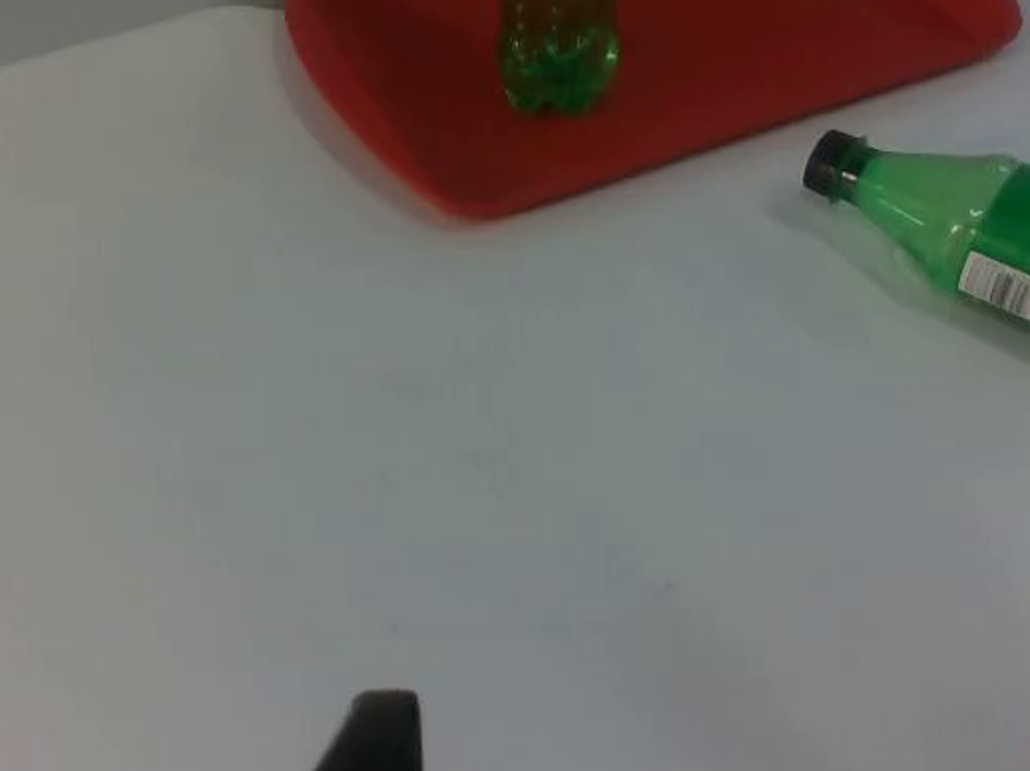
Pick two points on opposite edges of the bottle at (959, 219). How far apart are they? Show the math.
True size ≈ 5.8 cm
Edge pixels: (932, 281), (989, 156)
Apparent size = √((989 - 932)² + (281 - 156)²) = 137 px
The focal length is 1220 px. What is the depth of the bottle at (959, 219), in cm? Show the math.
Distance = focal length · true size / apparent size = 1220 · 5.8 / 137 = 51.6 cm
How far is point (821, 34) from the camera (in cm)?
68.5
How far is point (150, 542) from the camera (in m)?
0.490
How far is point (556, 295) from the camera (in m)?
0.569
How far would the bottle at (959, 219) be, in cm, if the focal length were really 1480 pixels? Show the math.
Distance = focal length · true size / apparent size = 1480 · 5.8 / 137 = 62.7 cm
